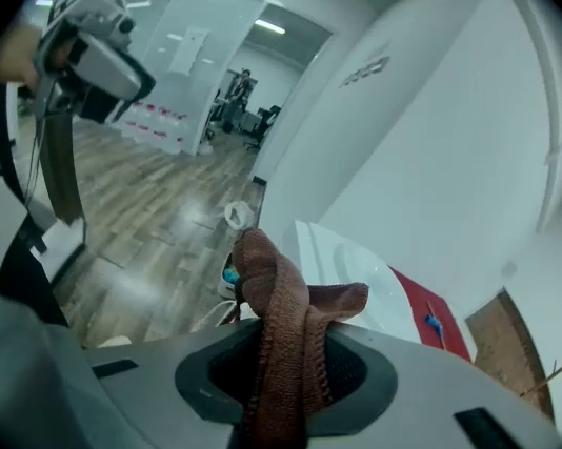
Depth ordering question: the spot at 219,199 in front of the spot at 316,161 relative to the camera? (Y/N)
N

Compare the depth of the spot at 196,188 and the spot at 298,114. Which is farther?
From the camera's viewpoint, the farther of the spot at 196,188 and the spot at 298,114 is the spot at 298,114.

The spot at 355,259 is how far from the camera?
The spot at 355,259 appears at a camera distance of 0.8 feet.

The spot at 248,139 is how far from the camera?
From the look of it, the spot at 248,139 is 13.8 feet from the camera.

Check: the spot at 173,298 nearer than 1 foot to camera? (Y/N)
N

What's the spatial distance between the spot at 248,139 and the spot at 173,298?
Straight-line distance, the spot at 248,139 to the spot at 173,298: 14.6 feet.

